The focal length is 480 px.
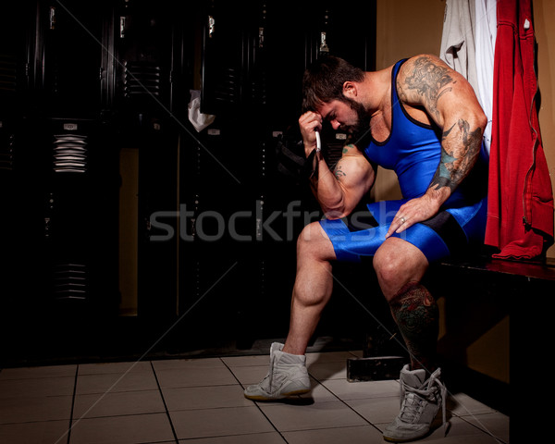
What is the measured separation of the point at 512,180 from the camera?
5.46 ft

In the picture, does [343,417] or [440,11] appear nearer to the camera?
[343,417]

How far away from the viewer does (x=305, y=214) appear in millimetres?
2865

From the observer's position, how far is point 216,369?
2.32 metres

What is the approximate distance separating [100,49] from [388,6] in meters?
1.75

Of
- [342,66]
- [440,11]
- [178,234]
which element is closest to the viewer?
[342,66]

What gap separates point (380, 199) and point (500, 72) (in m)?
1.37

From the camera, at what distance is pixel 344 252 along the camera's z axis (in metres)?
1.77

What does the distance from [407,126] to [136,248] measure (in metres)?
2.36

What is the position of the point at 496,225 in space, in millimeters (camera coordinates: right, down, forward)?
(753, 11, 1669)

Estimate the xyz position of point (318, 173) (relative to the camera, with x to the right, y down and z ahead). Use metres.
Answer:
(0.16, -0.19, 1.91)

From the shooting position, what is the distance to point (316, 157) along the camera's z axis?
6.23 ft

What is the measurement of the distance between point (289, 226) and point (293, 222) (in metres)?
0.04

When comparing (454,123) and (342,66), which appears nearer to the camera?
(454,123)

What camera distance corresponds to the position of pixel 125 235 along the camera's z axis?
3.42 meters

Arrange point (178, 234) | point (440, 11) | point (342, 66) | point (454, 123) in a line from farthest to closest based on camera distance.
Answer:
1. point (178, 234)
2. point (440, 11)
3. point (342, 66)
4. point (454, 123)

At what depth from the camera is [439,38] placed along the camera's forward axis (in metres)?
2.46

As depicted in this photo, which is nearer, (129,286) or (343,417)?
(343,417)

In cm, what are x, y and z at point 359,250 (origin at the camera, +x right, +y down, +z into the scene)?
(29, 10, 174)

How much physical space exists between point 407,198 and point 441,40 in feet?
3.11

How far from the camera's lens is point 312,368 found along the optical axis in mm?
2307

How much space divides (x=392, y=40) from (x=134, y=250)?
7.29ft

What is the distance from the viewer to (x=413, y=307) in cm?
148
